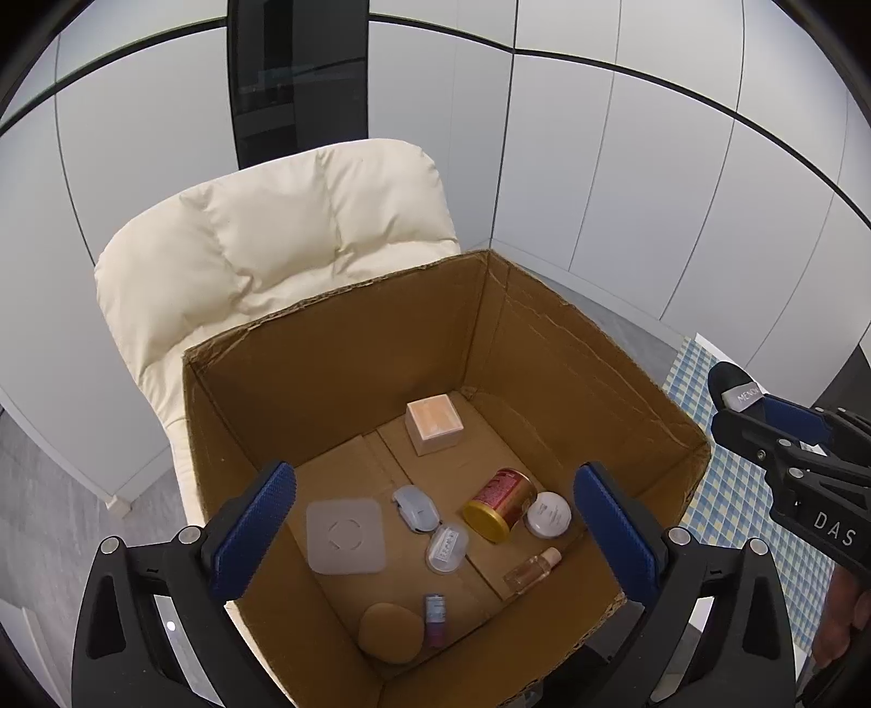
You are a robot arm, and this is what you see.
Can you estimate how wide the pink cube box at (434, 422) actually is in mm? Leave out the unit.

61

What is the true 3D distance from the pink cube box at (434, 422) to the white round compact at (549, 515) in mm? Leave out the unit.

169

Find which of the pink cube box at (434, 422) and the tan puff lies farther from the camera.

pink cube box

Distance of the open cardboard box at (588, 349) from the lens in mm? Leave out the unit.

265

